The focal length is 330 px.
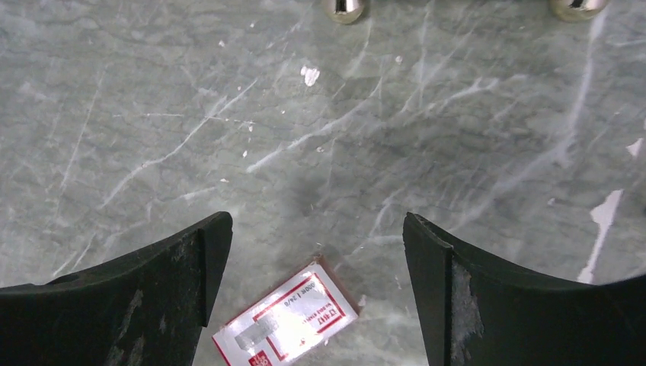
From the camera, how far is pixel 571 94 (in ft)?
0.586

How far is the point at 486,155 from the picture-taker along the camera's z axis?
0.182 metres

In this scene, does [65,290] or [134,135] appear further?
[134,135]

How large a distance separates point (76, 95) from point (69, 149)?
0.123 ft

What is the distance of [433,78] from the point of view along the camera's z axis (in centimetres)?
19.0

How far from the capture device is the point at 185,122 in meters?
0.211

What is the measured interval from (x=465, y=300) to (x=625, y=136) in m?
0.160

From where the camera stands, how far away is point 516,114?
18.2 centimetres

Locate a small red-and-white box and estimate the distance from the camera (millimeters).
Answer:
[286,324], 174 millimeters

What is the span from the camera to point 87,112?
0.223 meters

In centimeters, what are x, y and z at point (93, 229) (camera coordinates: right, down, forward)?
(-15.4, 3.1, 21.4)

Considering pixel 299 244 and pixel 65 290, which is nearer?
pixel 65 290

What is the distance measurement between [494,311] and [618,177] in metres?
0.158

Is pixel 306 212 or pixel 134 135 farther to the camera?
pixel 134 135

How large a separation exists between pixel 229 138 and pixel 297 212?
0.208ft

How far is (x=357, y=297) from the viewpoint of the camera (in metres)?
0.185

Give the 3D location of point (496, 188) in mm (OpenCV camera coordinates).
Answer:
(91, 4, 180)

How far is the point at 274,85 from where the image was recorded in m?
0.205
